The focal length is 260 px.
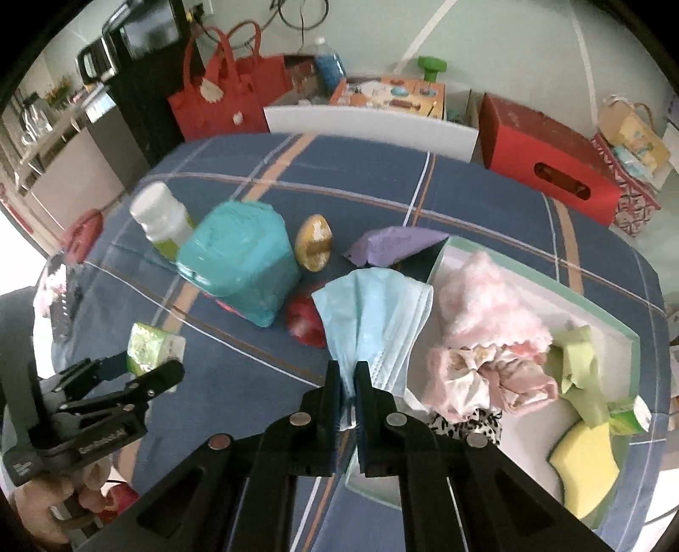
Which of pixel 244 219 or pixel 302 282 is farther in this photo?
pixel 302 282

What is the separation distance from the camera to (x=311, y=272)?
0.850ft

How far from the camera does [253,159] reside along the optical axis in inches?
14.40

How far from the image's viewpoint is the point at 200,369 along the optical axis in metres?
0.222

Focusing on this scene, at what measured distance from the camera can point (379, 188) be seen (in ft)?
1.015

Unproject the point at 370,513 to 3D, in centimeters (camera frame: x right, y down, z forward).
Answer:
(2.1, 17.2, 15.7)

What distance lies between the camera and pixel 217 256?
17.4cm

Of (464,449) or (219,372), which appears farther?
(219,372)

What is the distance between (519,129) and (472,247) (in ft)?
1.144

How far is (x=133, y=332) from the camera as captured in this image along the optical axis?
0.568 feet

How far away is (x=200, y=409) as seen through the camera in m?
0.204

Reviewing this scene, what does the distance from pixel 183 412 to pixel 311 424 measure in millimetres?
206

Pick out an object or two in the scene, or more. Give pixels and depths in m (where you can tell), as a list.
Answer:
- bench (487,204): 0.290 m
- green cloth (577,369)
- blue face mask (374,314): 0.135 m
- yellow egg-shaped toy (314,249): 0.235 m
- crumpled pink scrunchie (487,382): 0.151 m
- red bag (221,101): 0.411 m

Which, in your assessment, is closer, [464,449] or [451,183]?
[464,449]

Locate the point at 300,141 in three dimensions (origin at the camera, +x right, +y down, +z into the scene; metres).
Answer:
(-0.074, -0.270, 0.382)

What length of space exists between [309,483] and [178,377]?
133 millimetres

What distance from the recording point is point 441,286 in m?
0.228

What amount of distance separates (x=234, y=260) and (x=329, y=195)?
0.598ft
